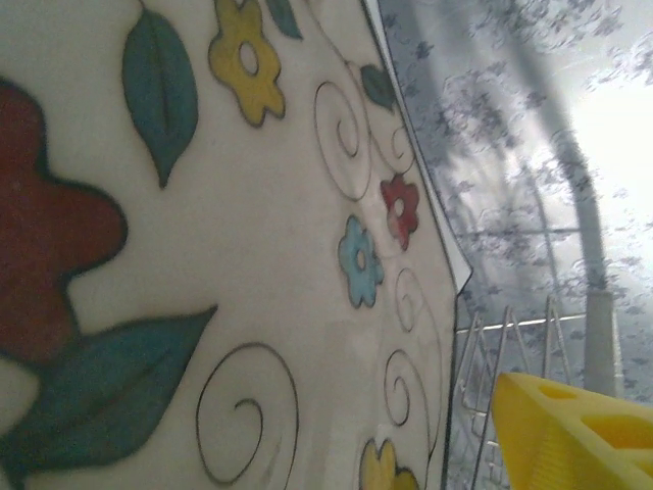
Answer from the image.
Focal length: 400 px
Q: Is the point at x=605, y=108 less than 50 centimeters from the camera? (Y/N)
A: Y
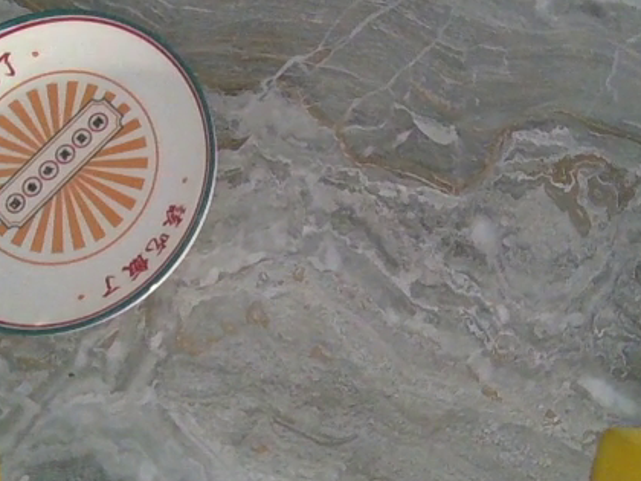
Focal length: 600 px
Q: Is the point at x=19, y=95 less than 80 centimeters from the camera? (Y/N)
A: Y
